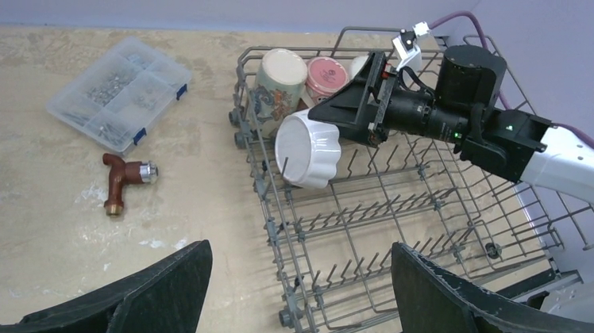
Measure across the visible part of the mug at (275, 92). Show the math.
Physical size ~ 7.5 cm
Endpoints: (254, 86), (298, 100)
Size in pixels = sqrt((298 - 254)**2 + (100 - 86)**2) = 46 px
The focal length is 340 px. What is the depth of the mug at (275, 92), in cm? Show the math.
Depth = focal length * physical size / size in pixels = 340 * 7.5 / 46 = 55.4 cm
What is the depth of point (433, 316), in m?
0.094
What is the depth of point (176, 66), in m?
0.629
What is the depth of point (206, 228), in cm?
57.6
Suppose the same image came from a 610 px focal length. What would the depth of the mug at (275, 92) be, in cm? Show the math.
Depth = focal length * physical size / size in pixels = 610 * 7.5 / 46 = 99.5 cm
